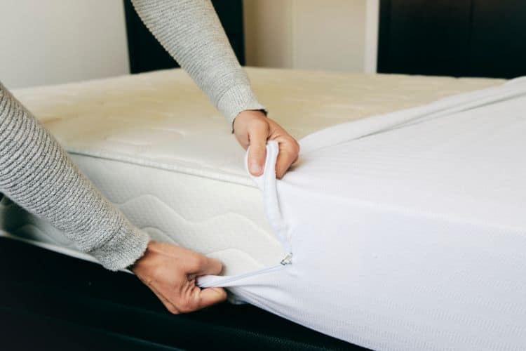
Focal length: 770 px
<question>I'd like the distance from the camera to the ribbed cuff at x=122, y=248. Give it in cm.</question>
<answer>approximately 111.7 cm</answer>
